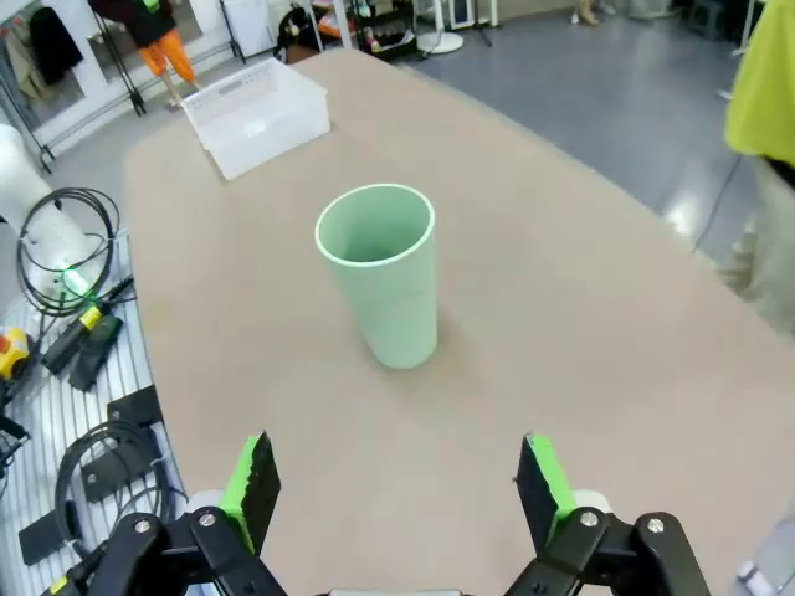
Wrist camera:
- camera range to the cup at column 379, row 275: 30.5cm.
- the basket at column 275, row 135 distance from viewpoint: 64.6cm.
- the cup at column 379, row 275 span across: 7.7cm.
